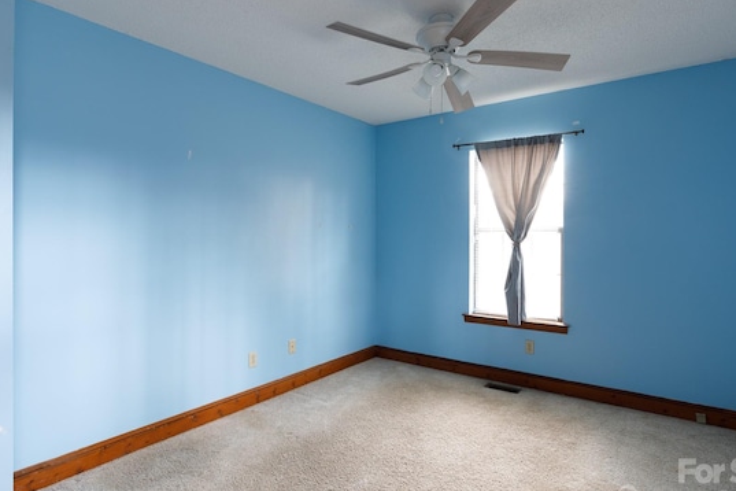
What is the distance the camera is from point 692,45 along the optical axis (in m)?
2.73

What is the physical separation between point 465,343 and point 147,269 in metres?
2.85

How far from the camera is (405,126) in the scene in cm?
460

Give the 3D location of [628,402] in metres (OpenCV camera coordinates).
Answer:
(2.04, 1.23, 3.32)

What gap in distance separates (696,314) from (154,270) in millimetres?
3804

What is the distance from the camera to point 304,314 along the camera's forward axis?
3994 millimetres

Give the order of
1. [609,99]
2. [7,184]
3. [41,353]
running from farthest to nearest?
[609,99]
[41,353]
[7,184]

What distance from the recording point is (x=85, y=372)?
2.54 metres

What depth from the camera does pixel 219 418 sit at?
3.19 meters

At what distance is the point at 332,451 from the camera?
8.82 feet

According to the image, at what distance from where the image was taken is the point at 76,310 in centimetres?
251

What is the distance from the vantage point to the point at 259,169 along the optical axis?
3.55m

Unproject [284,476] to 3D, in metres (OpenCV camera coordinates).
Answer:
(-0.46, 1.28, 2.41)

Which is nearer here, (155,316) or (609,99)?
(155,316)

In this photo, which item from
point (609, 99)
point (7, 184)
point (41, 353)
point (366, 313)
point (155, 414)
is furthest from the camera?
point (366, 313)

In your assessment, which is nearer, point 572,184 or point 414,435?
point 414,435

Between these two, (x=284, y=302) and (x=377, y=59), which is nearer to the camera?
(x=377, y=59)

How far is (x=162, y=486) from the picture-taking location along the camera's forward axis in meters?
2.34

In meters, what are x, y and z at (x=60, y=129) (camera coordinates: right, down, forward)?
(-1.69, -0.64, 2.44)

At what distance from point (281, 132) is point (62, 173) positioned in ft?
5.58

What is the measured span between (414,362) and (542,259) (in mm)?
1690

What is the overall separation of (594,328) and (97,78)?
3.93 meters

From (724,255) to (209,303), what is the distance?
3.68 metres
